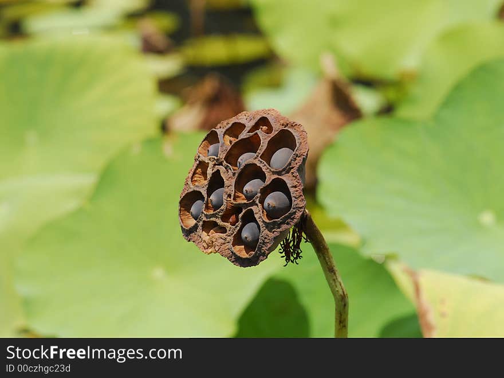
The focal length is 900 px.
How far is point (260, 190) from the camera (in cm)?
48.5
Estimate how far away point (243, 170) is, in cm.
49.2
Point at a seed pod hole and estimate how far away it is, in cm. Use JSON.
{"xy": [247, 236], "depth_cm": 48.8}
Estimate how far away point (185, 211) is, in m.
0.52
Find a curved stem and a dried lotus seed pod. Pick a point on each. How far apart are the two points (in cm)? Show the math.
Curved stem: at (330, 276), depth ≈ 52.5 cm
Dried lotus seed pod: at (247, 188), depth ≈ 48.9 cm
Offset across the image ≈ 7.1 cm
Depth offset = 52.5 − 48.9 = 3.6 cm
Distance = √(offset across the image² + depth offset²) = √(7.1² + 3.6²) = 8.0 cm
